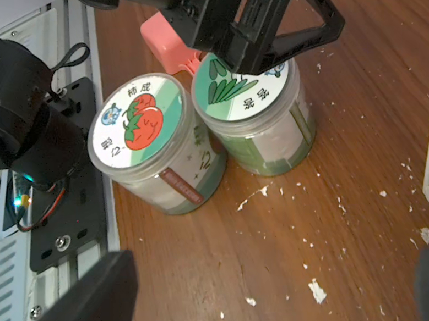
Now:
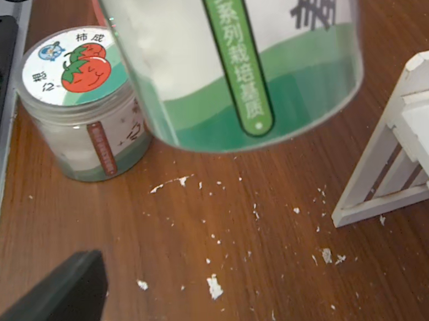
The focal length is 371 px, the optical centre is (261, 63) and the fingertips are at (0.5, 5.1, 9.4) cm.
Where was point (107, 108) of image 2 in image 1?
[170, 153]
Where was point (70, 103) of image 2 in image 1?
[137, 162]
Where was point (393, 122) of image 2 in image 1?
out of view
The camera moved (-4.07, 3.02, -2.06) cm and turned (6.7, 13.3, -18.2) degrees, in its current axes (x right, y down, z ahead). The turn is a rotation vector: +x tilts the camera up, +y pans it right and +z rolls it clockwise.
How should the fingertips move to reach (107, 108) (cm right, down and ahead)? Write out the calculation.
In image 1: (170, 153)
Lens distortion: small
Without the rotation = (170, 153) rotated by (-6.7, -13.3, 18.2) degrees = (32, 159)
Parallax in x = 32 - 107 = -75 px
Pixels from centre = 32 - 261 = -229 px
Depth = (focal length · move right - pixels from centre · move ahead) / parallax = (371 · (-4.07) - (-229) · (-2.06)) / (-75) = (-1509.97 - 471.74) / (-75) = -1981.71 / (-75) = 26.4 cm
Right of the camera ≈ -11.0 cm
Down from the camera ≈ 3.0 cm
From the fingertips = (right, down, depth) - fingertips = (-11.0, 3.0, 26.4) - (0.5, 5.1, 9.4) = (-11.5, -2.1, 17.0) cm
If I closed now, would that point be between the fingertips? no
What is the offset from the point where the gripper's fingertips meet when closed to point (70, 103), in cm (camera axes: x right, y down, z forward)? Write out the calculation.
In image 1: (137, 162)
Lens distortion: small
Without the rotation = (137, 162) rotated by (-6.7, -13.3, 18.2) degrees = (-12, 159)
Parallax in x = -12 - 70 = -82 px
Pixels from centre = -12 - 261 = -273 px
Depth = (focal length · move right - pixels from centre · move ahead) / parallax = (371 · (-4.07) - (-273) · (-2.06)) / (-82) = (-1509.97 - 562.38) / (-82) = -2072.35 / (-82) = 25.3 cm
Right of the camera ≈ -13.2 cm
Down from the camera ≈ 2.6 cm
From the fingertips = (right, down, depth) - fingertips = (-13.2, 2.6, 25.3) - (0.5, 5.1, 9.4) = (-13.7, -2.5, 15.9) cm
If I closed now, would that point be between the fingertips? no
